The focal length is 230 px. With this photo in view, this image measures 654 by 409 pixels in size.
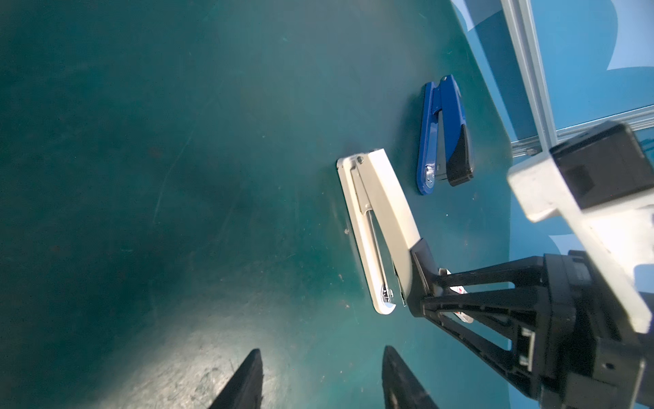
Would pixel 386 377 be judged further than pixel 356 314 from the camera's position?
No

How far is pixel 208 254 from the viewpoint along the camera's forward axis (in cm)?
13.3

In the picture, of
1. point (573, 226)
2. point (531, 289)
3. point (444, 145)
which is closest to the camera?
point (573, 226)

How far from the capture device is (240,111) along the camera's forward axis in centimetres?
14.8

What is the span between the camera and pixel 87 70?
10.3 cm

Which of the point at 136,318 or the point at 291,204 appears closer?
the point at 136,318

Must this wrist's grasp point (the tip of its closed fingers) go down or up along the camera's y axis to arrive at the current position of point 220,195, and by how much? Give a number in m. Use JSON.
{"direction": "up", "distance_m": 0.067}

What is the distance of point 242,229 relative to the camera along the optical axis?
0.478ft

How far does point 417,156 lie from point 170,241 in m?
0.28

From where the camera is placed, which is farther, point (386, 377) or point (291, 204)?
point (291, 204)

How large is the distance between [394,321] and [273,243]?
16.8 centimetres

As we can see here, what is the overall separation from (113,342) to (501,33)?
26.08 inches

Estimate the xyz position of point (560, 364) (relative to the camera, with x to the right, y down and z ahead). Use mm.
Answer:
(128, 69, 122)

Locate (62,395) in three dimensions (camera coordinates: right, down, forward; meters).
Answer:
(-0.108, 0.066, 0.094)

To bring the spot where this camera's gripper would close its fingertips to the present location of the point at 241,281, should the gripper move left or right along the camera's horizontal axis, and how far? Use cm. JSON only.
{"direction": "left", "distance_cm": 5.0}

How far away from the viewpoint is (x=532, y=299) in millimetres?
140

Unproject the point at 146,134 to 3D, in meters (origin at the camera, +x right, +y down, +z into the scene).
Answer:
(-0.089, -0.043, 0.116)

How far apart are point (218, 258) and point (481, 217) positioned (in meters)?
0.50

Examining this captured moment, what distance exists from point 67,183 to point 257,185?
0.09 meters

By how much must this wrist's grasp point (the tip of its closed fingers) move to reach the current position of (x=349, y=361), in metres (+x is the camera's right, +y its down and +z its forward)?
(0.025, 0.063, 0.110)

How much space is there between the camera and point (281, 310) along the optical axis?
162 millimetres

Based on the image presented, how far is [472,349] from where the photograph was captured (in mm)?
155

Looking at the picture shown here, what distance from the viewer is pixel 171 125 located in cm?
12.3

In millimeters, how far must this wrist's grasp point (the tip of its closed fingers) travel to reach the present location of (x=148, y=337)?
88

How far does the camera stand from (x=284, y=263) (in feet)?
0.54

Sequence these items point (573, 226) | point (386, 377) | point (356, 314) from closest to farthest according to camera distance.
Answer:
1. point (386, 377)
2. point (573, 226)
3. point (356, 314)

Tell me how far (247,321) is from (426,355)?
0.26m
